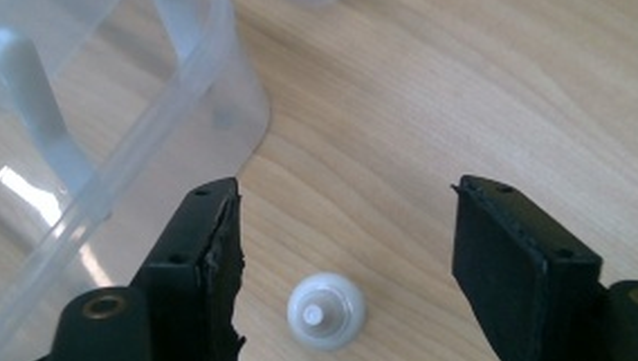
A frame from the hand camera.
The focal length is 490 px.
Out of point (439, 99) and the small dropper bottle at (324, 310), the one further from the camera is point (439, 99).
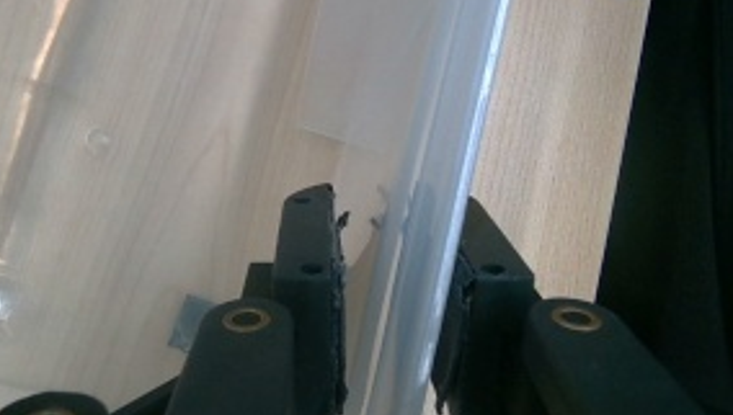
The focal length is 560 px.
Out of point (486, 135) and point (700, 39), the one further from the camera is point (700, 39).
